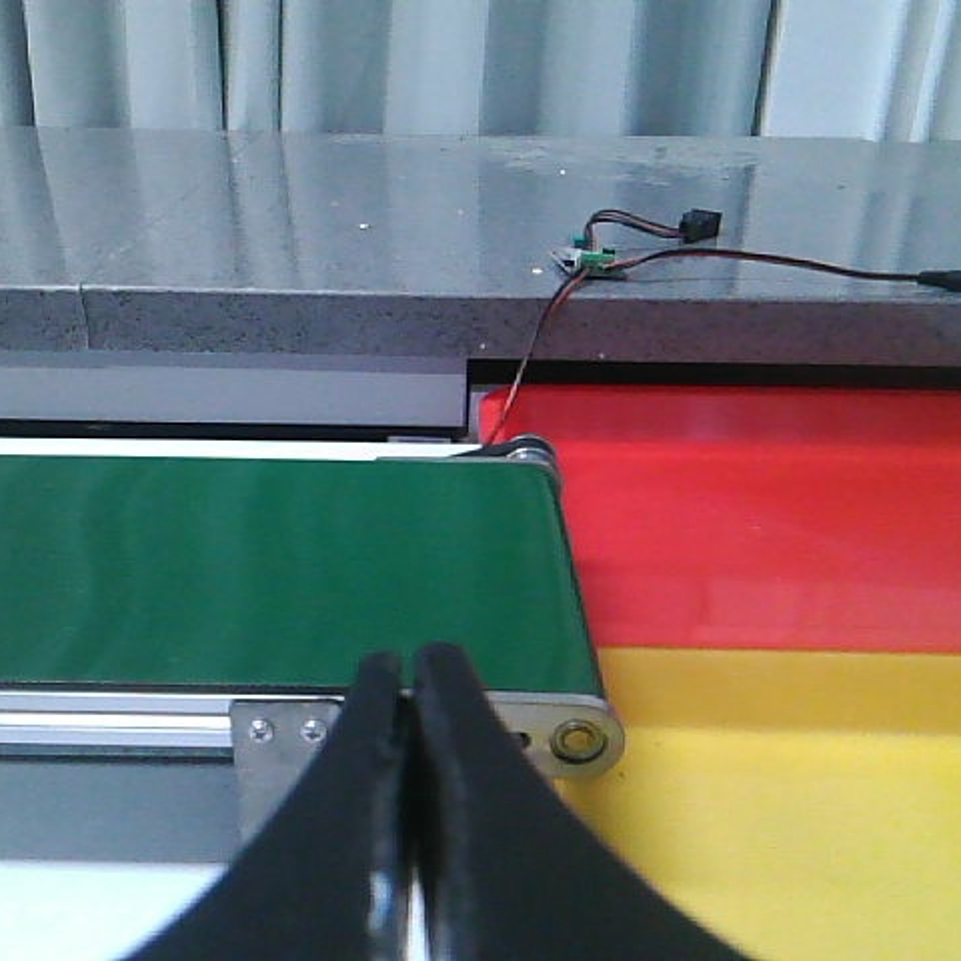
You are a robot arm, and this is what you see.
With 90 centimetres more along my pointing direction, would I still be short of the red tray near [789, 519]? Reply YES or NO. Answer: NO
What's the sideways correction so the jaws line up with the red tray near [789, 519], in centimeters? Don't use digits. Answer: twenty centimetres to the right
